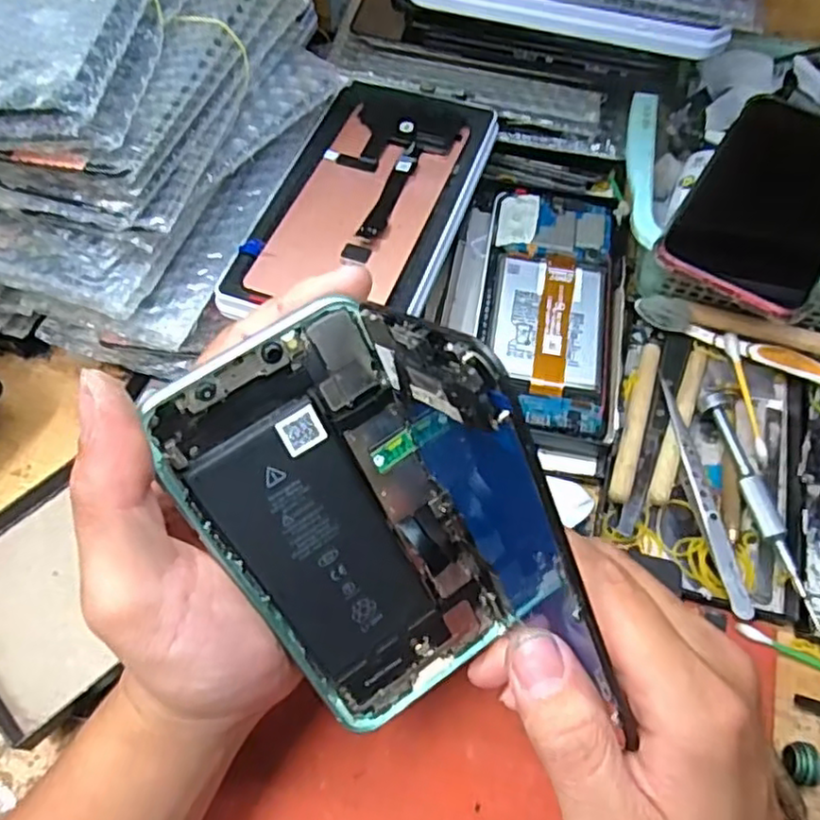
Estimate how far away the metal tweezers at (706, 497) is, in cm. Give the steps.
Edge pixels: (659, 380), (747, 622)
True size across the line of sight ≈ 13.1 cm
Apparent size = √((747 - 659)² + (622 - 380)²) = 258 px
Focal length ≈ 680 px
Depth = focal length · true size / apparent size = 680 · 13.1 / 258 = 34.5 cm
